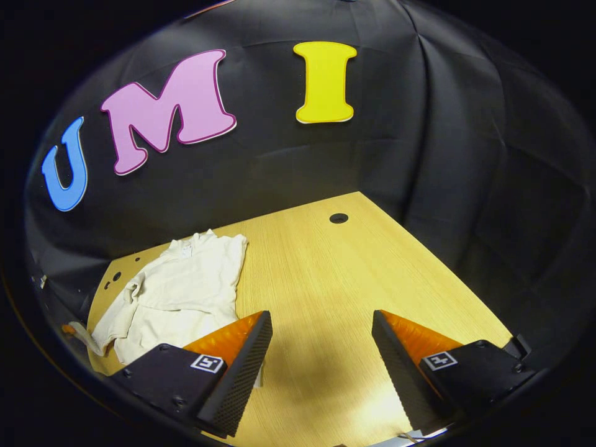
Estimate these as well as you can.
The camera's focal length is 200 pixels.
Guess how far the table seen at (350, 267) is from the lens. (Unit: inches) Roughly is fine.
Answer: 16 in.
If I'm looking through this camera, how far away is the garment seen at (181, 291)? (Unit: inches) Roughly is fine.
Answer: 15 in.
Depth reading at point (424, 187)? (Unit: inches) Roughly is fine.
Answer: 23 in.
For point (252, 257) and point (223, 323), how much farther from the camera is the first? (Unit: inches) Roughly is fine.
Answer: 7 in.
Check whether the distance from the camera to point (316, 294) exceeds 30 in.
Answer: No.
